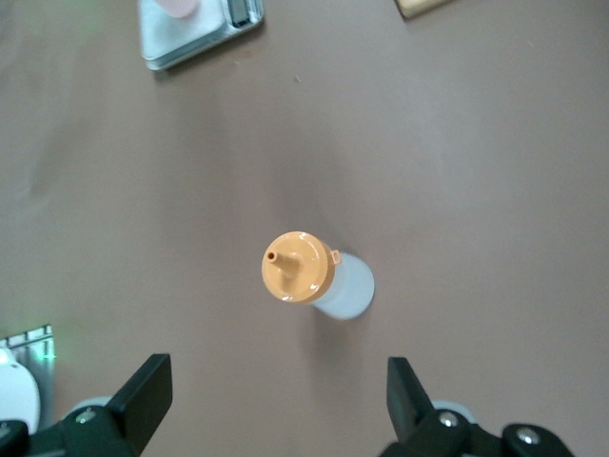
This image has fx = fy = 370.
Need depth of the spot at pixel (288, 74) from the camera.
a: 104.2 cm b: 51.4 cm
b
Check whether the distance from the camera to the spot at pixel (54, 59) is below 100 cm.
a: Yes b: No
a
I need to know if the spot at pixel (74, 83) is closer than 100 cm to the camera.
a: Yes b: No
a
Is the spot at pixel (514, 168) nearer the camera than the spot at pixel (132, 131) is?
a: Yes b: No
a
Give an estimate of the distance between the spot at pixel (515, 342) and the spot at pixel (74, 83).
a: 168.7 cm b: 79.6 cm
b
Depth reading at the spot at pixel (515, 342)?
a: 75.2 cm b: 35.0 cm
b
